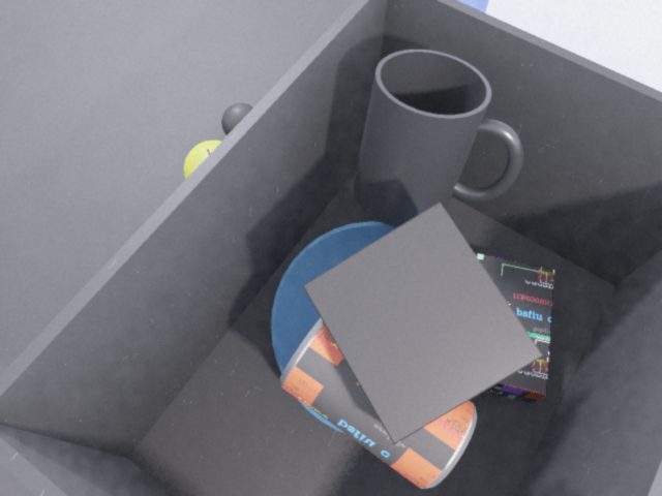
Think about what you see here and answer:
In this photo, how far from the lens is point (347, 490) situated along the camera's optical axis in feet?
1.483

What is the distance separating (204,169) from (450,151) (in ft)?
0.515

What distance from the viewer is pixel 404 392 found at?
302 mm

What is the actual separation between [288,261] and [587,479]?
12.50 inches

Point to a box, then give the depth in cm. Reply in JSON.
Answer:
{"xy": [420, 322], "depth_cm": 30.8}

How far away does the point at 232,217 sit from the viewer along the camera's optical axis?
0.391 metres

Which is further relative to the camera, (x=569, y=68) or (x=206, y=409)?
(x=206, y=409)

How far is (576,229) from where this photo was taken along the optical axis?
0.501 m

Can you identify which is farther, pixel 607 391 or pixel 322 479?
pixel 322 479

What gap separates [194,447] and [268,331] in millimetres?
119

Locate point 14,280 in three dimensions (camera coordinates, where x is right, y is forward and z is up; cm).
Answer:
(-31.2, 53.7, -3.2)

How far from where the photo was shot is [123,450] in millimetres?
446

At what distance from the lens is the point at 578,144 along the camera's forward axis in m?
0.422

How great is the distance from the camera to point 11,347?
1.666 ft

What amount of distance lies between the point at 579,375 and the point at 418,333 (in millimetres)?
240

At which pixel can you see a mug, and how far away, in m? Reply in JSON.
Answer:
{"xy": [423, 144], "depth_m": 0.346}

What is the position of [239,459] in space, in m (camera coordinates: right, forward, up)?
(-0.078, 0.463, -0.180)

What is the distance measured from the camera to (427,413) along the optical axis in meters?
0.298

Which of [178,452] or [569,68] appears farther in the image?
[178,452]
